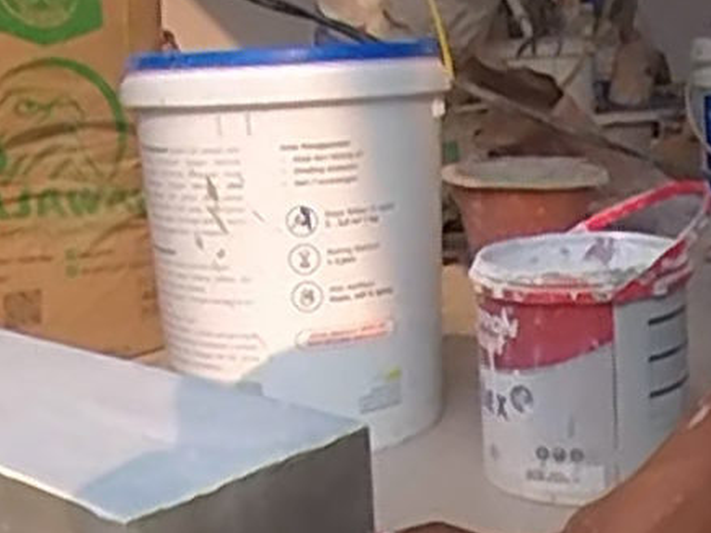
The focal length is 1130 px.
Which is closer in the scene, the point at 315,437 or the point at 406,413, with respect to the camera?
the point at 315,437

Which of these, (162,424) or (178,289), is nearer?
(162,424)

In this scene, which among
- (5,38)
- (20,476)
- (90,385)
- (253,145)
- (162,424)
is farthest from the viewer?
(5,38)

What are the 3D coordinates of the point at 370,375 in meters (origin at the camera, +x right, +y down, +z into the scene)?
(0.014, 0.100, 1.042)

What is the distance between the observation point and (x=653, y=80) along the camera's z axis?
110.50 inches

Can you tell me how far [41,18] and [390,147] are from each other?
568 millimetres

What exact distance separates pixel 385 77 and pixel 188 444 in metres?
0.585

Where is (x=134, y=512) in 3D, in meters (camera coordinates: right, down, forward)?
(-0.082, 0.092, 0.427)

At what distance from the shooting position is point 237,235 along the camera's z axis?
39.92 inches

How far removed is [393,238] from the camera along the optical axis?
1.036m

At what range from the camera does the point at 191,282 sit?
104.1 cm

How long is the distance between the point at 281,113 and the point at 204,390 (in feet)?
1.492

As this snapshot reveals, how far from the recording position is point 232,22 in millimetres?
1673

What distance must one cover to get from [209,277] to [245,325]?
0.054 meters

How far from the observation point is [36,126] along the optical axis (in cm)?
134.2

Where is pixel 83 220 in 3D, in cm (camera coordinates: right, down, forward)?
(-32.0, -5.4, 135.3)

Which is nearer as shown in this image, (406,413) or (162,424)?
(162,424)

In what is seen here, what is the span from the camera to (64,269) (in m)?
1.336

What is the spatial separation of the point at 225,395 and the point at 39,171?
858 mm

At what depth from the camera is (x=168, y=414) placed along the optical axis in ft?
1.745

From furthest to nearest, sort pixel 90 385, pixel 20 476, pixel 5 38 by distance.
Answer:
pixel 5 38 → pixel 90 385 → pixel 20 476

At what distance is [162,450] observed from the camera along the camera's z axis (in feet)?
1.601

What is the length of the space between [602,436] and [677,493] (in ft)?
1.534
